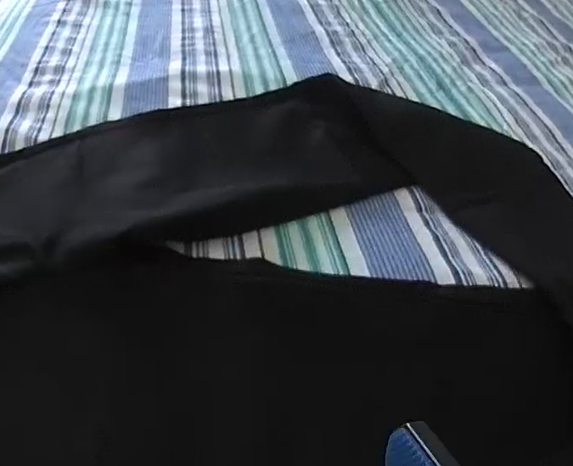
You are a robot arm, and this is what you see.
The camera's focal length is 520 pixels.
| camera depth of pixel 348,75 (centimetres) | 62.6 |
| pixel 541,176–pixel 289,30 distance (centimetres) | 40.6 |
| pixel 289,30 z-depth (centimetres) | 71.4 |
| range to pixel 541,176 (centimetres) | 49.0 |
